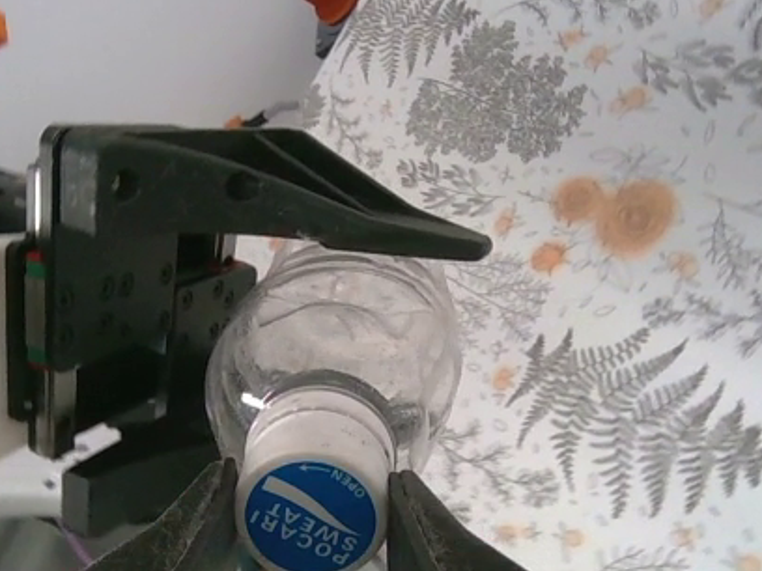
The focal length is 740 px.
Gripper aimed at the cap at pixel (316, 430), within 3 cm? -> Yes
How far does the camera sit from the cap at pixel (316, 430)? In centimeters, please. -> About 14.2 cm
